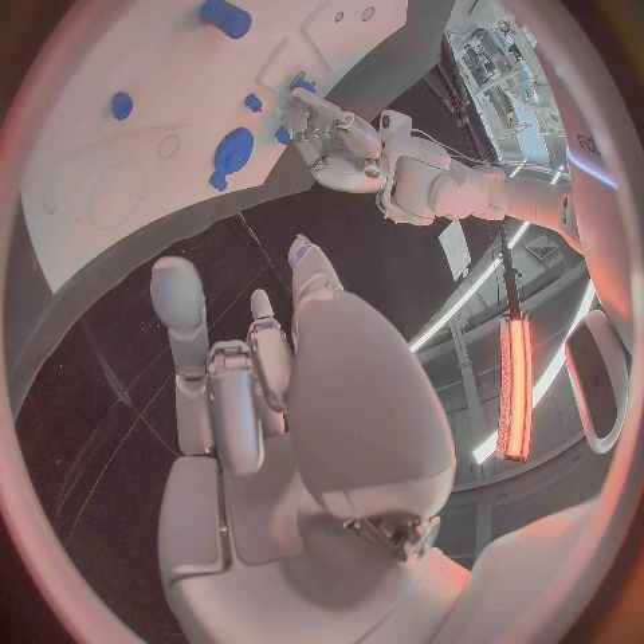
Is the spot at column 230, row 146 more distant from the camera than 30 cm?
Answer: No.
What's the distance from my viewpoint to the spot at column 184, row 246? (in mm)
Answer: 622 mm.
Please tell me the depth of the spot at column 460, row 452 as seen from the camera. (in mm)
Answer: 1877 mm.
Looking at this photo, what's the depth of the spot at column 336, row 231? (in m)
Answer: 0.971 m.
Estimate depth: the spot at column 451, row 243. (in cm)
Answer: 98.1 cm.
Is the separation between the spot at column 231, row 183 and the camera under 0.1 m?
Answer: No.
